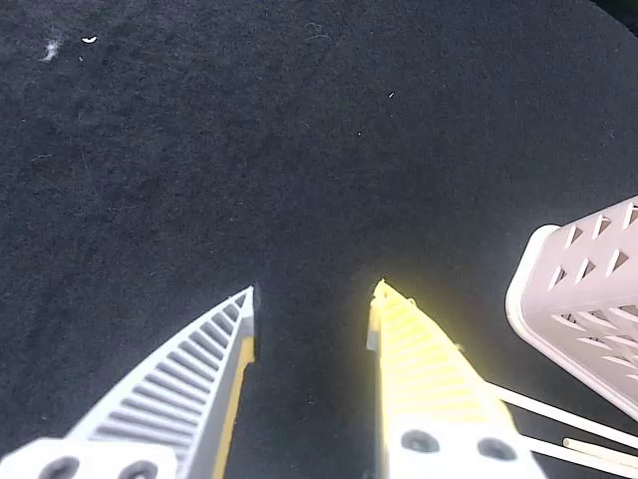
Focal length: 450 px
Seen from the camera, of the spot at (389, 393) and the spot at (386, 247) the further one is the spot at (386, 247).
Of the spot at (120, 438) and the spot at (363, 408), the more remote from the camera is the spot at (363, 408).
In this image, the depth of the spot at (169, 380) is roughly 8.5cm.
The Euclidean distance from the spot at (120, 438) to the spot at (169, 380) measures 1.5cm.
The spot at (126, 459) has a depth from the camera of 6.5cm.
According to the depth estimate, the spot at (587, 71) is 29.5cm from the camera.
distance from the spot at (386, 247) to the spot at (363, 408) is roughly 7.5cm
